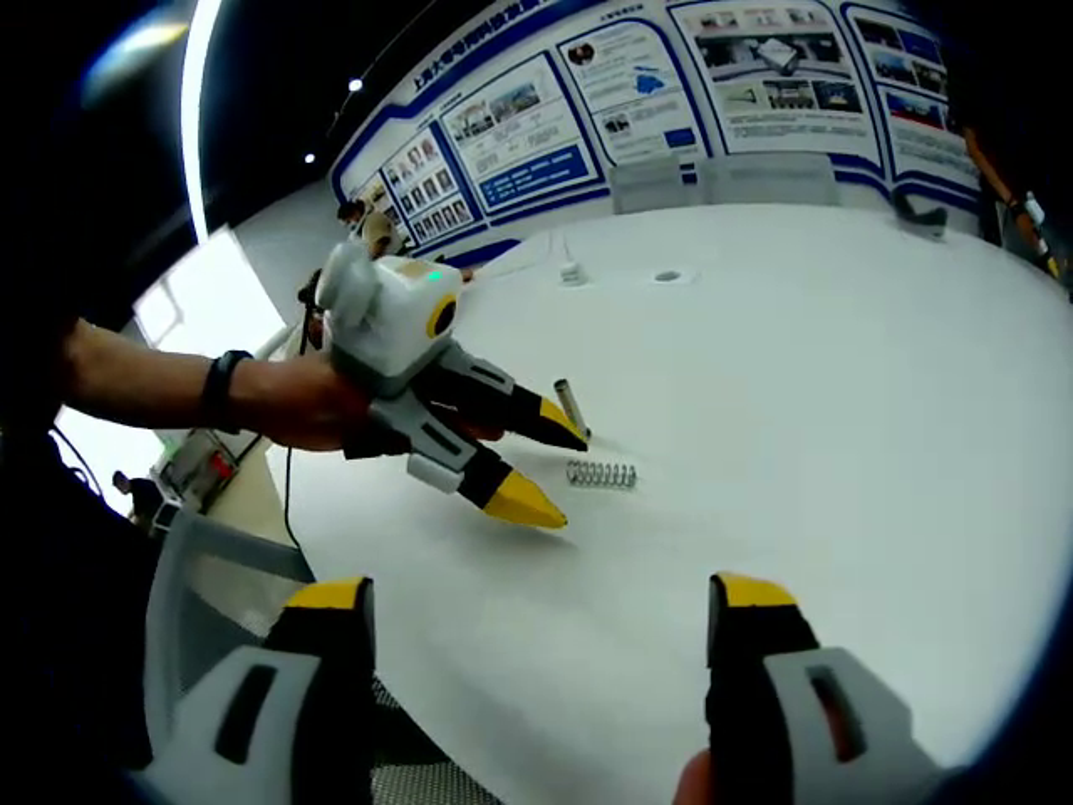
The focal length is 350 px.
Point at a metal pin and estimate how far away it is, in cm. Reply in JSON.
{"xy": [564, 393], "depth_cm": 26.9}
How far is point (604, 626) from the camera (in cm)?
17.2
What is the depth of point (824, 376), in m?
0.24
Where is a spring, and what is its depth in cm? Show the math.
Location: (582, 473)
Endpoints: (566, 472), (635, 477)
Span in pixels = √((635 - 566)² + (477 - 472)²) = 69 px
Actual span ≈ 5.3 cm
Depth = focal length · actual span / span in pixels = 350 · 5.3 / 69 = 26.9 cm
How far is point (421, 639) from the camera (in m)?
0.20
